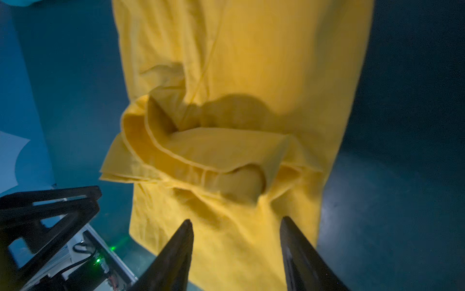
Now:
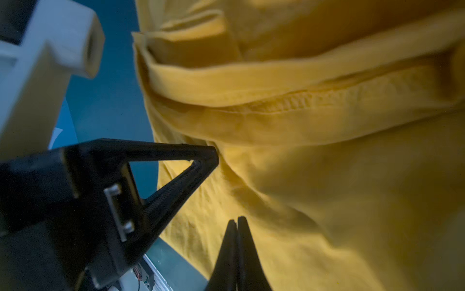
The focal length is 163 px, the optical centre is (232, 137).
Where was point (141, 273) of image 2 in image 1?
[117, 283]
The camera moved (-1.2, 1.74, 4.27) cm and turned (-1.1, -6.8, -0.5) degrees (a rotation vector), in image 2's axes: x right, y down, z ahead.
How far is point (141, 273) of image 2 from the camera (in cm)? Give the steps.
In image 1: (117, 283)
Lens distortion: small, but non-square pixels can throw off triangulation
Depth by eye ~ 40.4 cm
